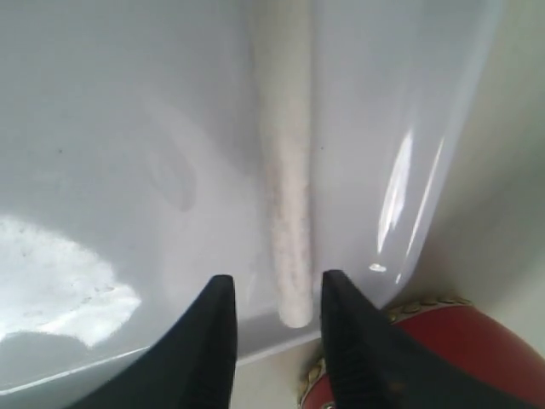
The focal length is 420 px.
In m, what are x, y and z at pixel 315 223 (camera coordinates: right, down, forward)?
(0.016, 0.013, 0.154)

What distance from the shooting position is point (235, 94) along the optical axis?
0.108 meters

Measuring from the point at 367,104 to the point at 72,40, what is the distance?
0.081 m

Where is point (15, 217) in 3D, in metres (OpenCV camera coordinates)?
(-0.065, 0.008, 0.107)

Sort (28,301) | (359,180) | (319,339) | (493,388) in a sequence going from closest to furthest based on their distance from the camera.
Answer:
(493,388), (28,301), (359,180), (319,339)

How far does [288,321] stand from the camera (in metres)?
0.176

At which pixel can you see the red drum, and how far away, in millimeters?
[460, 358], 178 millimeters

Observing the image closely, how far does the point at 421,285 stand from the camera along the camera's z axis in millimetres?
208

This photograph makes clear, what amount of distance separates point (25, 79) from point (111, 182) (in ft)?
0.107

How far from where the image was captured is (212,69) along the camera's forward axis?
0.334 ft

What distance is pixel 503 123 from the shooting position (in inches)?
6.15

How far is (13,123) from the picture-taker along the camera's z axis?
93mm

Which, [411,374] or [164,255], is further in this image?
[164,255]

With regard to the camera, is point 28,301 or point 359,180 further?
point 359,180

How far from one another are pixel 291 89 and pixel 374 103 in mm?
30

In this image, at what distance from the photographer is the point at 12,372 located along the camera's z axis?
0.143 meters

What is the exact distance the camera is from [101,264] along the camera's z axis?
0.418 feet

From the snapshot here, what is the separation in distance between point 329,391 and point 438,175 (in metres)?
0.112
